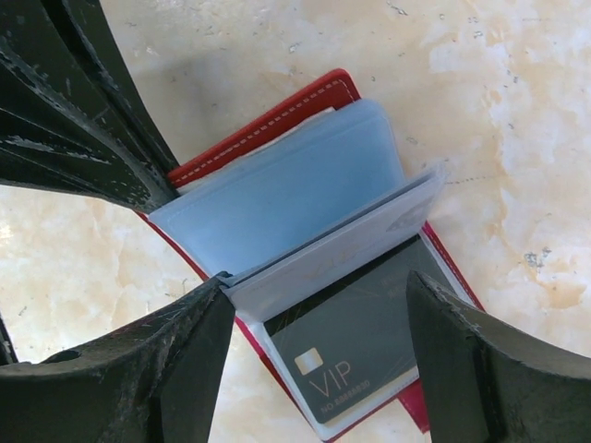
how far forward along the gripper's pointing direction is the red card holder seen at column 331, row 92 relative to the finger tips 1.7 in
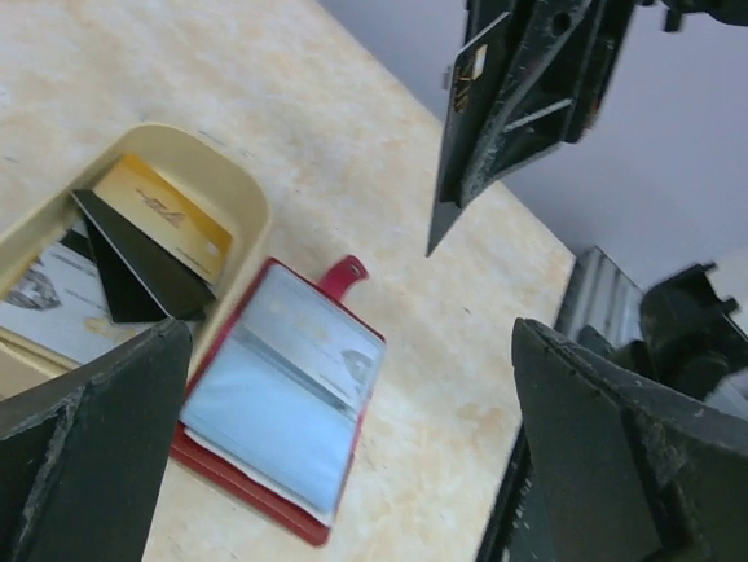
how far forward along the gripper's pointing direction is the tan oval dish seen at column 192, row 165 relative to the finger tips 7.9 in
